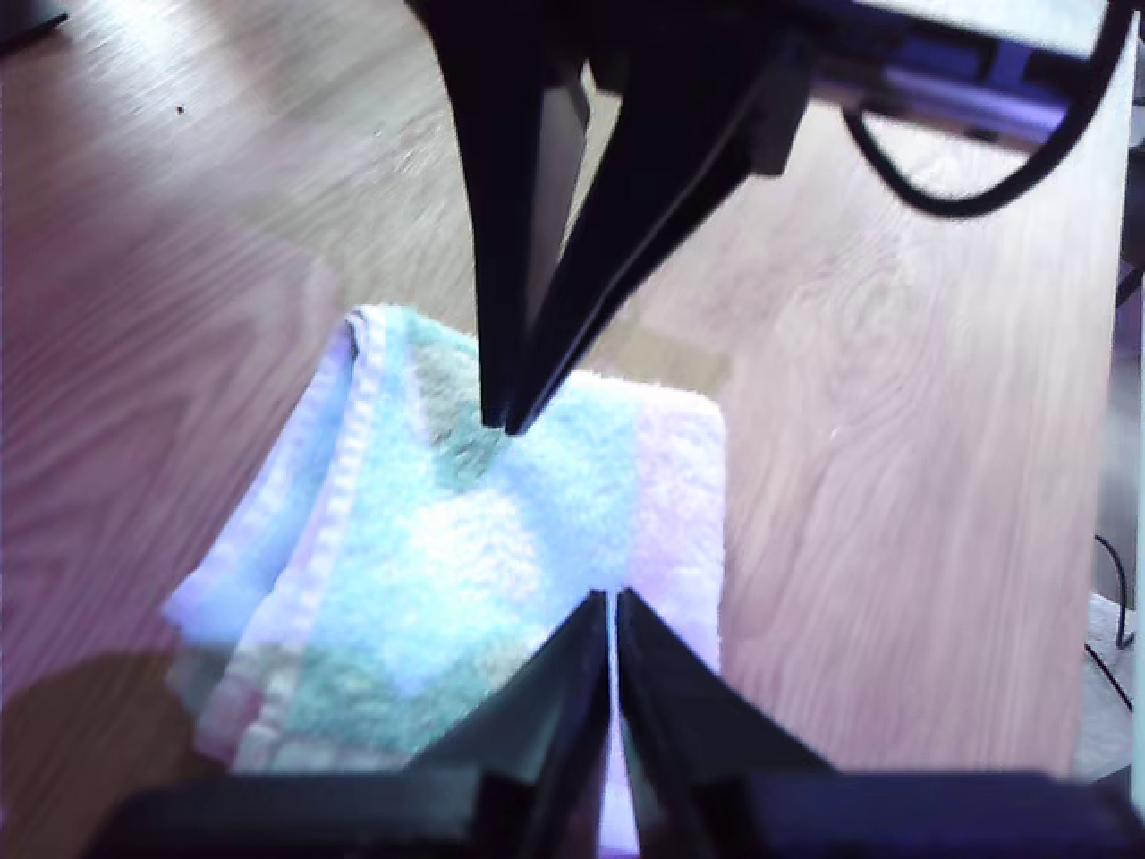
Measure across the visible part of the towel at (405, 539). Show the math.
Physical span ≈ 12.8 cm
Endpoints: (217, 539), (721, 539)
Span in the image = 721 - 217 = 504 px
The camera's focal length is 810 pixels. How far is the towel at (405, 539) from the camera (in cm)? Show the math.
Depth = focal length · physical span / span in the image = 810 · 12.8 / 504 = 20.6 cm
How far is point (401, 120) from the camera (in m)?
0.34
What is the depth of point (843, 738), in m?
0.23
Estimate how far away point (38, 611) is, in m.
0.20
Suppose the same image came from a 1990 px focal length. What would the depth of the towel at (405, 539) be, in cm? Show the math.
Depth = focal length · physical span / span in the image = 1990 · 12.8 / 504 = 50.5 cm
